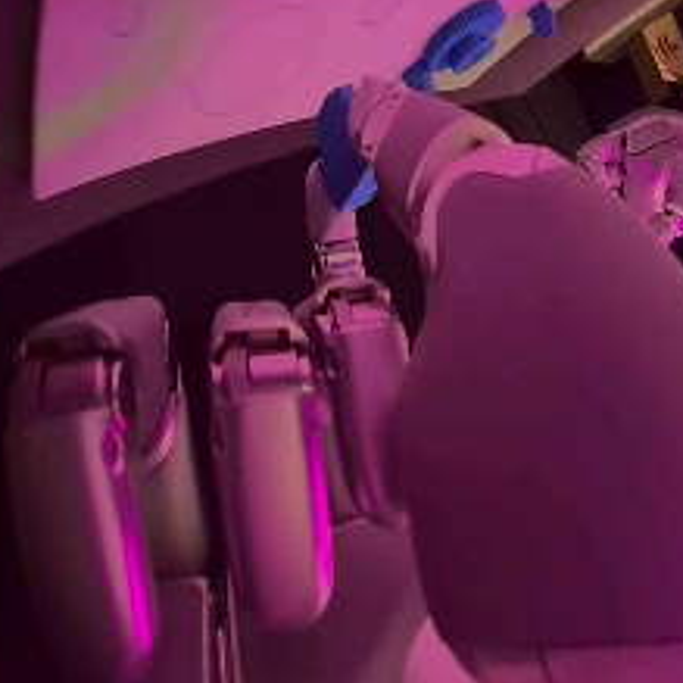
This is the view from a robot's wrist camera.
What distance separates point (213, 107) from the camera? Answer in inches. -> 6.9 inches
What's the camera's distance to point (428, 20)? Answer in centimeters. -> 20.8 centimeters
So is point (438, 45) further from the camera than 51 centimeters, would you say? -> nope
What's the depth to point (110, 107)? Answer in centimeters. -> 13.3 centimeters
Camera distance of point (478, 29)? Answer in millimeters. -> 223 millimeters
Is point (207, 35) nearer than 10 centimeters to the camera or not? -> nope
